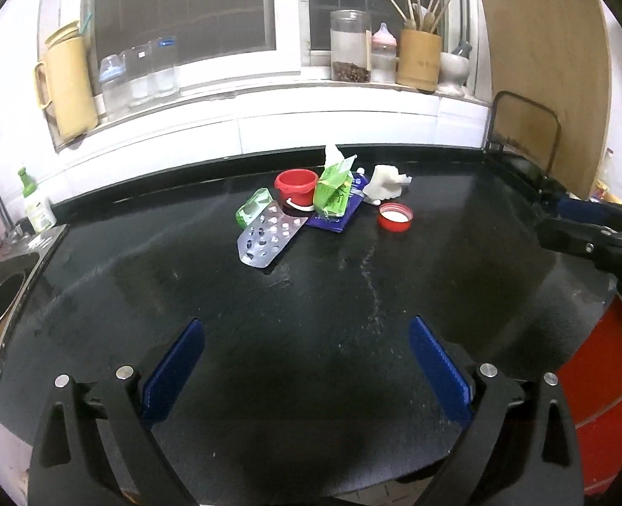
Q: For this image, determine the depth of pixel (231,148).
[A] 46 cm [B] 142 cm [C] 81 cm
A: A
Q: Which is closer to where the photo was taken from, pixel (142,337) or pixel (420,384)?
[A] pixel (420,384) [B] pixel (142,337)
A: A
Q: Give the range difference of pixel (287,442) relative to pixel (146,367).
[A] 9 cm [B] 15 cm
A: A
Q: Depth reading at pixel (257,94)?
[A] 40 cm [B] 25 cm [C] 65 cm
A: A
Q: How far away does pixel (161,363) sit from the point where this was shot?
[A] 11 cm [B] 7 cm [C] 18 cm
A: B
